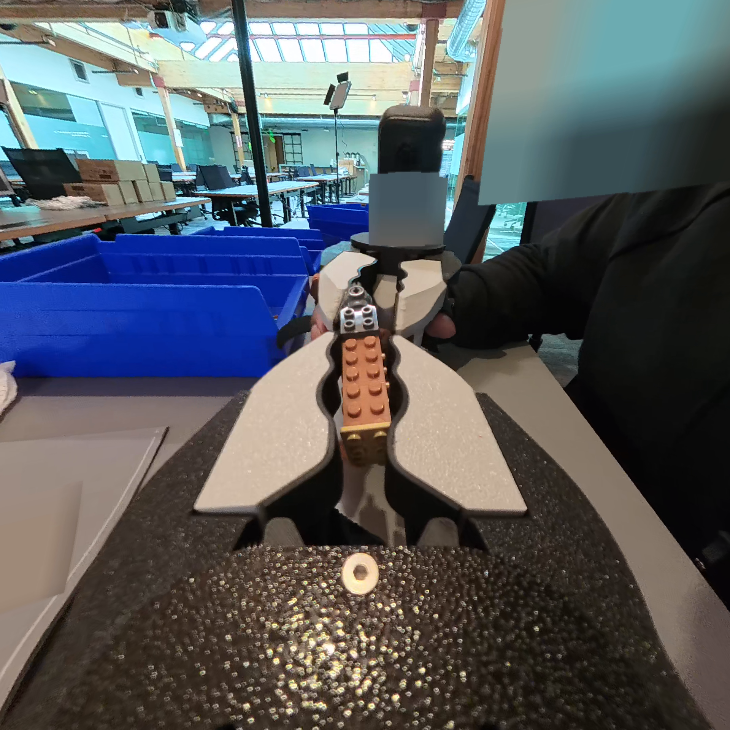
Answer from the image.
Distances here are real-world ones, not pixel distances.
Operator: distance point (480,104) and point (155,495)
Tell me briefly.
Robot: Straight-line distance, point (480,104) to point (155,495): 1.767 m.
Operator: Where along the depth axis is point (431,329), counting from the camera? Use a full sentence.
Robot: The camera depth at point (431,329) is 0.229 m.
Operator: Which is closer: point (480,104), point (228,483)? Use a full sentence.
Robot: Comparing how far point (480,104) and point (228,483) are from the camera, the nearer is point (228,483).
Operator: How much distance separates the camera from point (668,453)? Use a full sentence.
Robot: Point (668,453) appears at a camera distance of 0.213 m.
Operator: What depth does the camera see point (594,245) at? Use a full sentence.
Robot: The z-distance from the camera to point (594,245) is 0.327 m.
Operator: Camera distance of point (392,397)? Use a full sentence.
Robot: The distance from the camera to point (392,397) is 0.104 m.
